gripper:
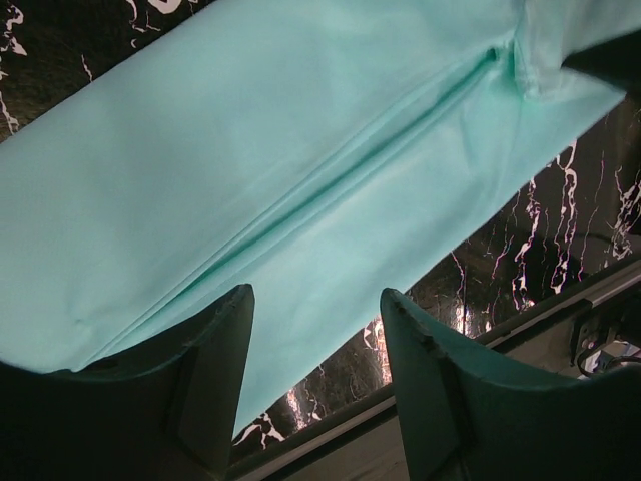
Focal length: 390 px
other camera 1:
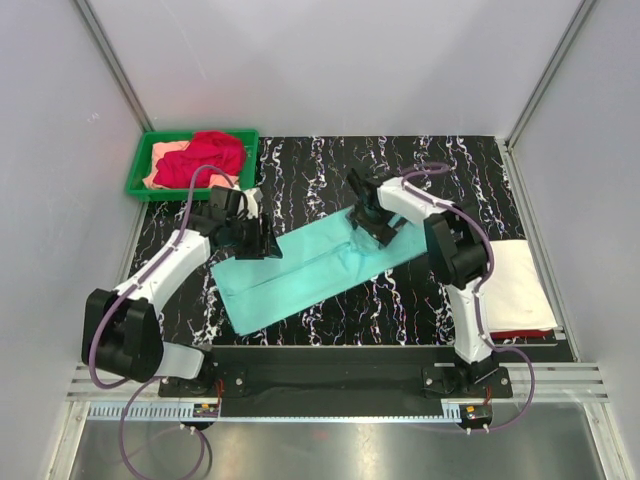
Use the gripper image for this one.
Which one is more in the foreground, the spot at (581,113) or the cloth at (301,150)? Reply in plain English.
It's the cloth at (301,150).
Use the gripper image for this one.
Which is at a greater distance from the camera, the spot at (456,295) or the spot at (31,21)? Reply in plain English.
The spot at (456,295), it's more distant.
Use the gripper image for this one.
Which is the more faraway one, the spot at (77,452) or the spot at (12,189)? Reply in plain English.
The spot at (12,189) is the farther one.
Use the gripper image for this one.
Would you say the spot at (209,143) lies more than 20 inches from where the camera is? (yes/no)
no
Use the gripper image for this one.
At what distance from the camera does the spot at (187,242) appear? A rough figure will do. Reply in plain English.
I'd say 9 inches.
